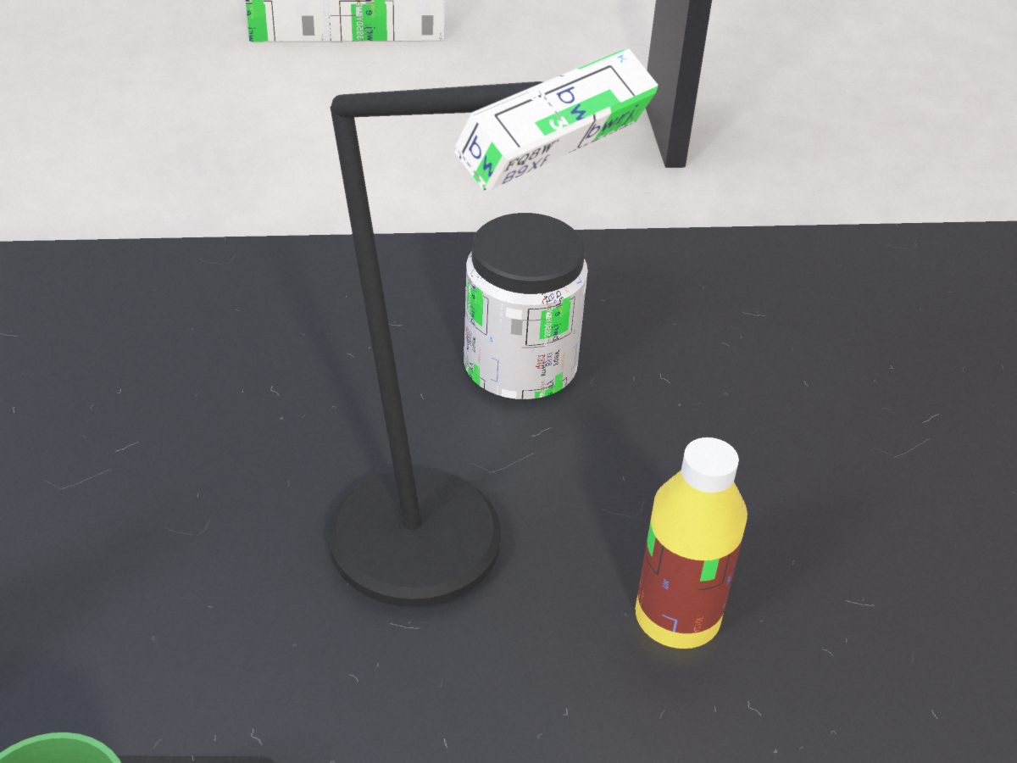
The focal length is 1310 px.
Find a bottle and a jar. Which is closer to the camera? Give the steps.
Bottle: at (692, 548), depth ~ 73.9 cm
Jar: at (524, 305), depth ~ 89.2 cm
Compare the depths: 73.9 < 89.2
Closer to the camera: bottle
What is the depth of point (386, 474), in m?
0.873
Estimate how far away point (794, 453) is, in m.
0.931
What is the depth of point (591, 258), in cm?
109.0
